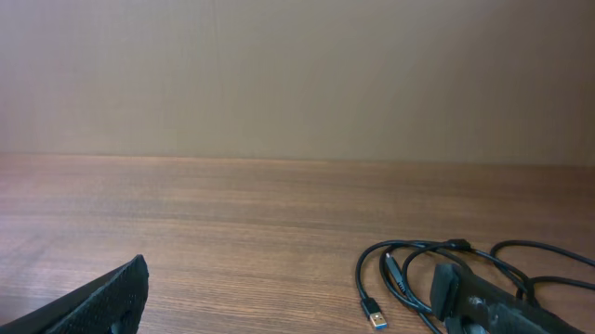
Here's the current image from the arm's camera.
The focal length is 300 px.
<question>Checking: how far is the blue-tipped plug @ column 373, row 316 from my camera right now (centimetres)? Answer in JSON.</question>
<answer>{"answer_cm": 28.9}</answer>
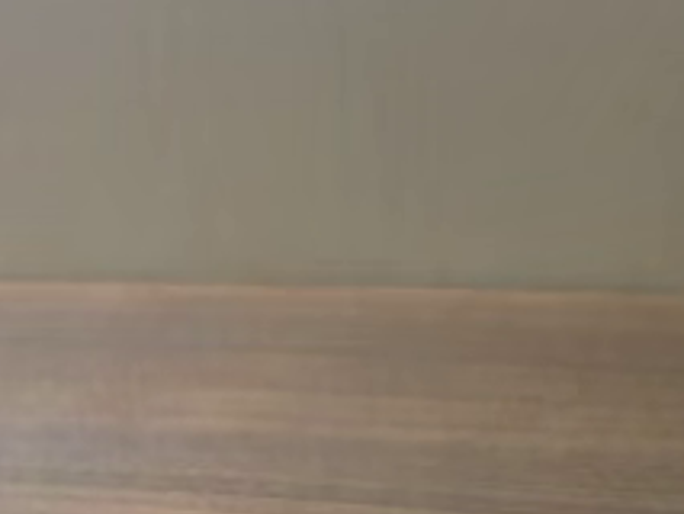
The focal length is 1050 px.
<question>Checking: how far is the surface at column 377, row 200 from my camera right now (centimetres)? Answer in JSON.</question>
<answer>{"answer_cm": 64.7}</answer>
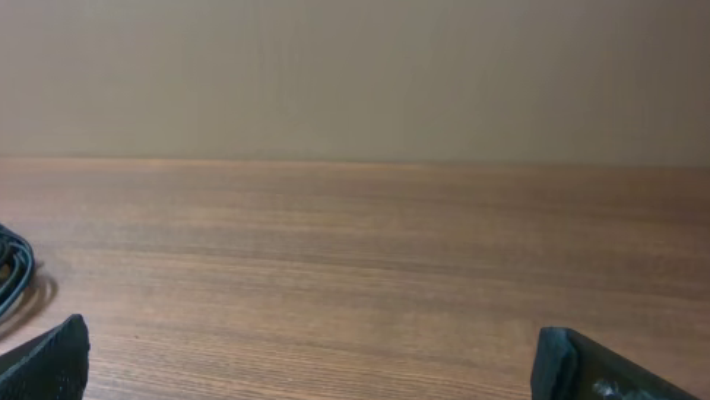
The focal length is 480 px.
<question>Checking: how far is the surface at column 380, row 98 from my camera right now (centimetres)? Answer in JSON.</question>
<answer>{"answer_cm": 59.7}</answer>
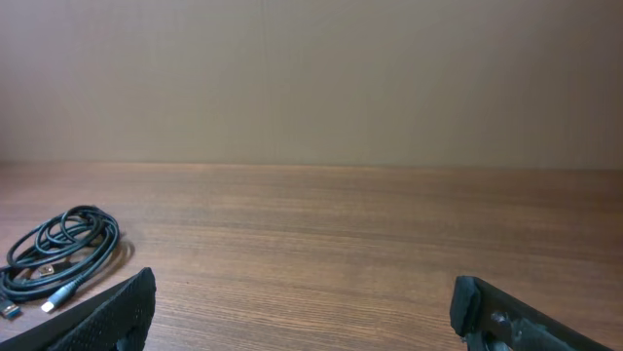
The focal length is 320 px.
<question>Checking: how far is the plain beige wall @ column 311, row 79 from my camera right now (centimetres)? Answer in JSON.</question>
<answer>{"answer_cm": 57.6}</answer>
